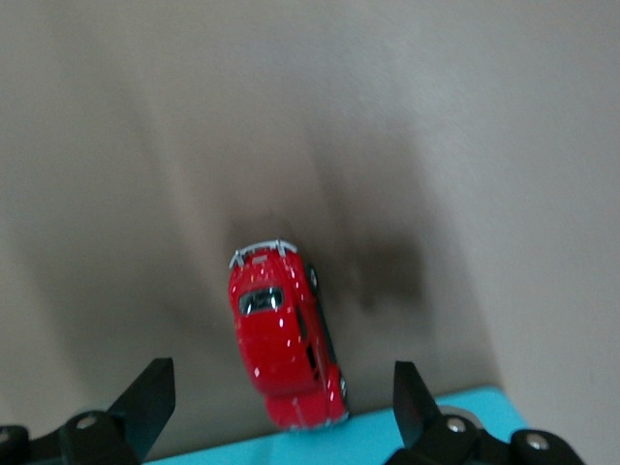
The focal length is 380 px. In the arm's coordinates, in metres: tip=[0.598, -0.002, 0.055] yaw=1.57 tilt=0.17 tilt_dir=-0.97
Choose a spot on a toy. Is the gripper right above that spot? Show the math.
Toy: at (284, 339)
Going straight down, the gripper lands at: (297, 343)
Gap right in the image ≈ -0.006 m
Gap up in the image ≈ 0.002 m
Image right, in the arm's axes = (cos(yaw), sin(yaw)) = (cos(1.57), sin(1.57)) = (0.001, 1.000)
Image up, in the arm's axes = (-sin(yaw), cos(yaw)) = (-1.000, 0.001)
Move = gap right × image right + gap up × image up = -0.006 × (0.001, 1.000) + 0.002 × (-1.000, 0.001) = (-0.002, -0.006) m
New position = tip + move = (0.598, -0.002) + (-0.002, -0.006) = (0.596, -0.008) m
Distance to move = √((-0.002)² + (-0.006)²) = 0.006 m
Lined up (within 0.02 m)? 0.006 < 0.02, so yes
